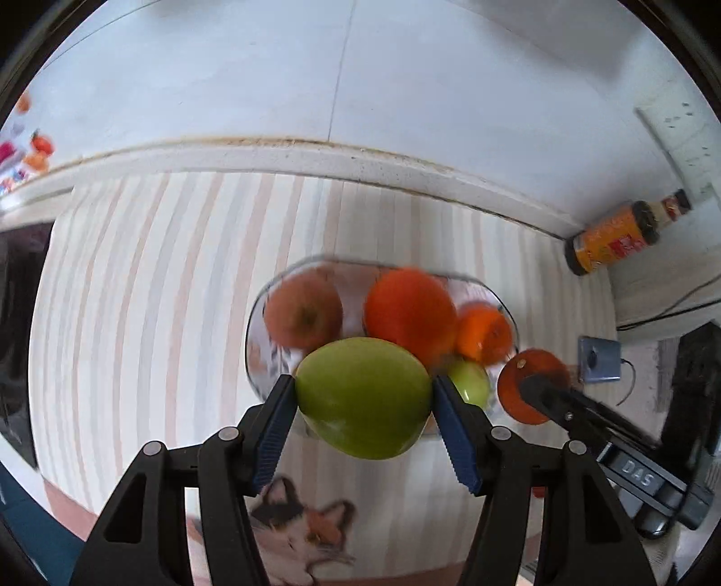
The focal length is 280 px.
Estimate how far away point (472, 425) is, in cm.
7.4
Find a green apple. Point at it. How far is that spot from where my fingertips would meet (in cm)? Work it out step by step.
Where the fingertips would meet: at (362, 378), depth ≈ 13.1 cm
Green apple: at (364, 391), depth ≈ 9.7 cm
Ahead = object depth - fingertip depth = 9.7 - 13.1 = -3.4 cm
Right of the fingertips ≈ 0.1 cm
Down from the fingertips ≈ -0.4 cm
Straight-line distance = sqrt(ahead^2 + right^2 + down^2) = sqrt((-3.4)^2 + 0.1^2 + (-0.4)^2) = 3.4 cm
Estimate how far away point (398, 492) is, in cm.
24.9
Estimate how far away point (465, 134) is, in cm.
23.5
